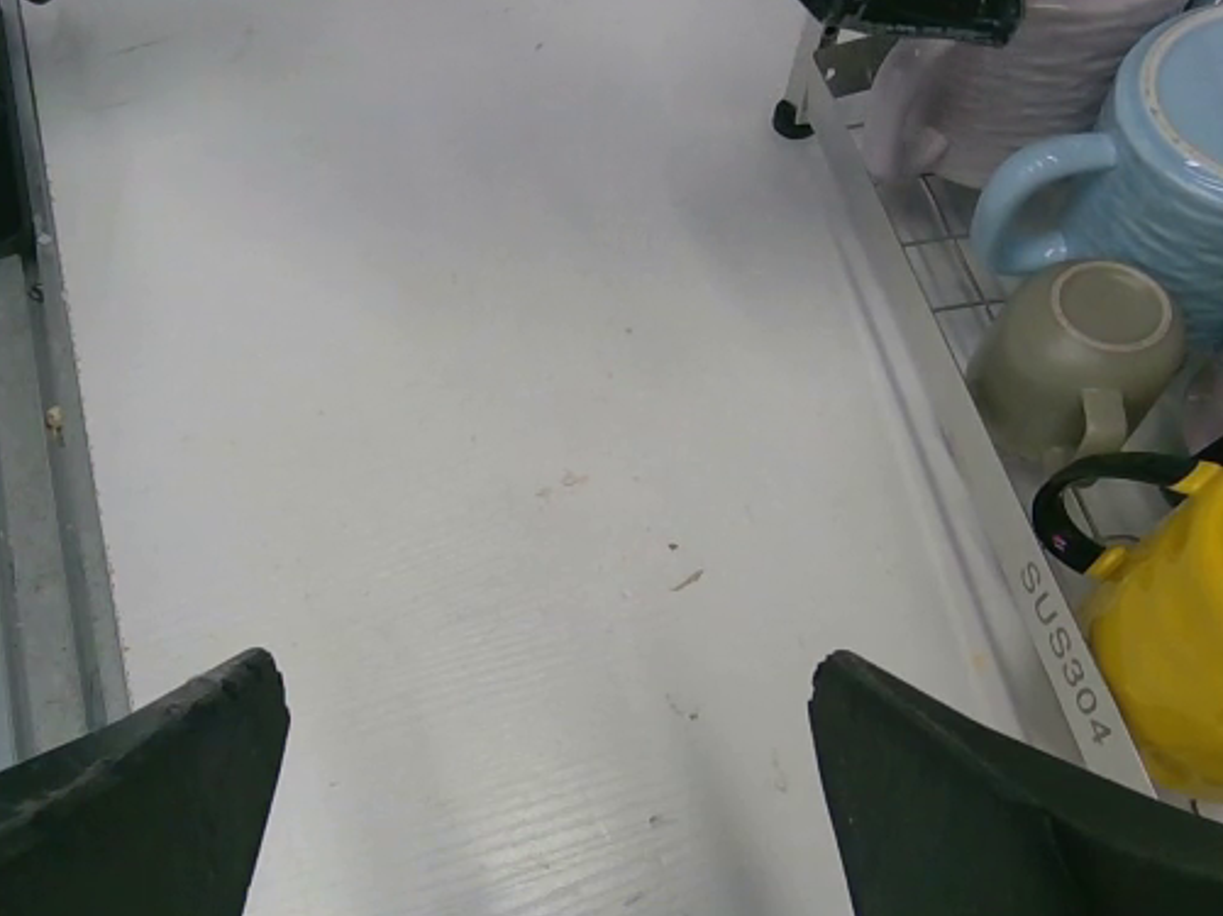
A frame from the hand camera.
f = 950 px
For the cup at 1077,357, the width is 60 mm.
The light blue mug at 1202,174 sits 309 mm from the camera.
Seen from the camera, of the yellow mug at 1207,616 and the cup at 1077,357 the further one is the cup.
